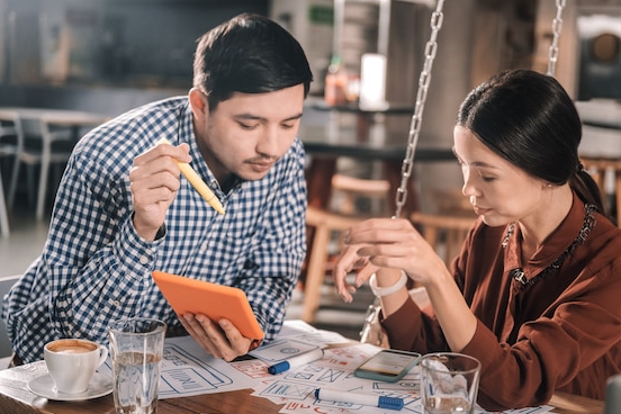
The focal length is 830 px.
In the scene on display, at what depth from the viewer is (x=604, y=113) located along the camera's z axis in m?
11.5

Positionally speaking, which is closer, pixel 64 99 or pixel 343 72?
pixel 343 72

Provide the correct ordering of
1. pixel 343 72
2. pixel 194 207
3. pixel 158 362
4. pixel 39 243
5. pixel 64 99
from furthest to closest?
pixel 64 99, pixel 343 72, pixel 39 243, pixel 194 207, pixel 158 362

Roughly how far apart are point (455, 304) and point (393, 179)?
378 cm

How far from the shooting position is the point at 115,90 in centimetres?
1047

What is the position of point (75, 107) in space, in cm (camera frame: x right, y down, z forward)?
(-300, -127, 1064)

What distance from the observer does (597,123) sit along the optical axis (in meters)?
7.63

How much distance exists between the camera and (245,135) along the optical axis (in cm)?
188

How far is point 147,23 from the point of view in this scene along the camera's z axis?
543 inches

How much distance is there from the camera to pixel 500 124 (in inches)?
65.6

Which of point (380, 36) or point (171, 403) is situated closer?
point (171, 403)

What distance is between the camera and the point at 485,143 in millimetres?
1682

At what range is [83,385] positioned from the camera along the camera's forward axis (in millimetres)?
1444

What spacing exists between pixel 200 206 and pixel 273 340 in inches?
15.4

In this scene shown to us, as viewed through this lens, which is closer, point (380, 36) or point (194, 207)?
point (194, 207)

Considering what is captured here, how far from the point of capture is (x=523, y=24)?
12881 millimetres

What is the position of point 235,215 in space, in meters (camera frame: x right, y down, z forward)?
(-0.19, 0.02, 2.09)

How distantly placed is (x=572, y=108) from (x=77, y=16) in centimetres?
1301

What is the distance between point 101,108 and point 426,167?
175 inches

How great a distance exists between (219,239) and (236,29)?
1.71 ft

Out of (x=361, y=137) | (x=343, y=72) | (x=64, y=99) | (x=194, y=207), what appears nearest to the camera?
(x=194, y=207)

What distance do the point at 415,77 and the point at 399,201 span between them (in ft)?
20.8

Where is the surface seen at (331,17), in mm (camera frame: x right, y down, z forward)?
(268, -2439, 10654)
